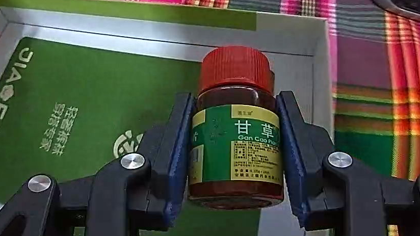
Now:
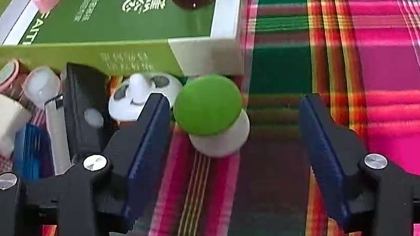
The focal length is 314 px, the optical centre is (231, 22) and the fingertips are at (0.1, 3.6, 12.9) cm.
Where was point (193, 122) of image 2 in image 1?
out of view
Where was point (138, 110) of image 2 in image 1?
out of view
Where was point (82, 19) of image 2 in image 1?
[52, 149]
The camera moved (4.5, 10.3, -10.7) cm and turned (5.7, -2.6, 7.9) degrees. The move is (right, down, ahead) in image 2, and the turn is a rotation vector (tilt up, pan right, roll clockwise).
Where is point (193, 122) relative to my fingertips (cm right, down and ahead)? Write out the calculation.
Same point in image 1: out of view, so can't triangulate
Depth ≈ 13.8 cm
Right of the camera = (x - centre x) · depth / focal length = (193 - 231) · 13.8 / 314 = -1.7 cm
Down from the camera = (y - centre y) · depth / focal length = (122 - 22) · 13.8 / 314 = 4.4 cm
From the fingertips = (right, down, depth) - fingertips = (-1.7, 4.4, 13.8) - (0.1, 3.6, 12.9) = (-1.8, 0.8, 0.9) cm
Is that point where the fingertips would close? maybe
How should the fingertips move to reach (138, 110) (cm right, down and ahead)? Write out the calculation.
Same point in image 1: out of view, so can't triangulate
Depth ≈ 15.7 cm
Right of the camera ≈ -5.0 cm
Down from the camera ≈ 4.7 cm
From the fingertips = (right, down, depth) - fingertips = (-5.0, 4.7, 15.7) - (0.1, 3.6, 12.9) = (-5.1, 1.1, 2.8) cm
Is that point where the fingertips would close? no
